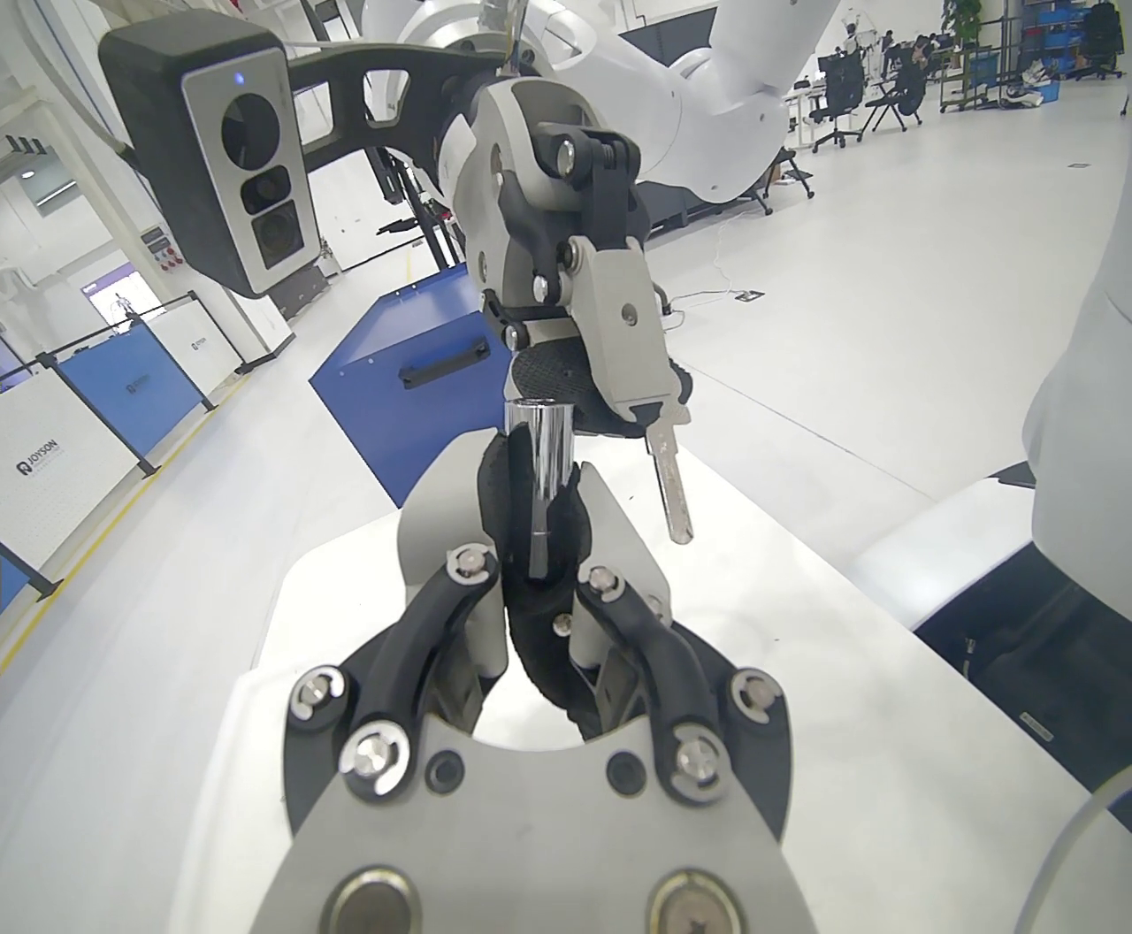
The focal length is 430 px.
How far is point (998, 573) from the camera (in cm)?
53.1
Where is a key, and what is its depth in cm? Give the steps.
Position in the image: (675, 496)
Edges: (657, 421), (680, 544)
Apparent size = sqrt((680 - 657)^2 + (544 - 421)^2) = 125 px
True size ≈ 3.7 cm
Distance = focal length * true size / apparent size = 430 * 3.7 / 125 = 12.7 cm
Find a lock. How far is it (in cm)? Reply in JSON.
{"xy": [541, 461], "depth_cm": 11.2}
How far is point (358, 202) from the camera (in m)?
6.305
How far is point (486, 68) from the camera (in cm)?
15.4
